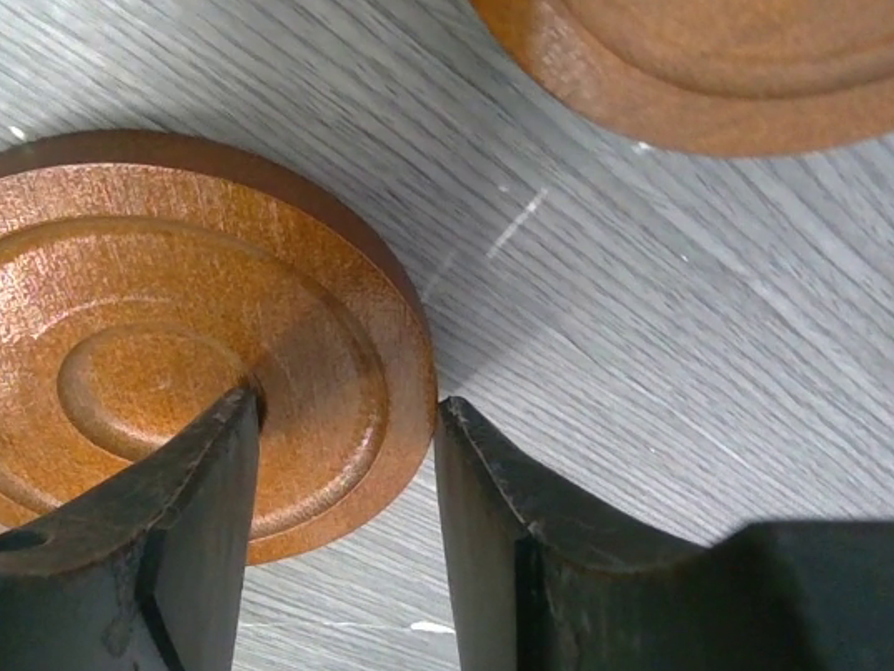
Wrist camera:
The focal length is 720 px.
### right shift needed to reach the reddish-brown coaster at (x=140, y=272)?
no

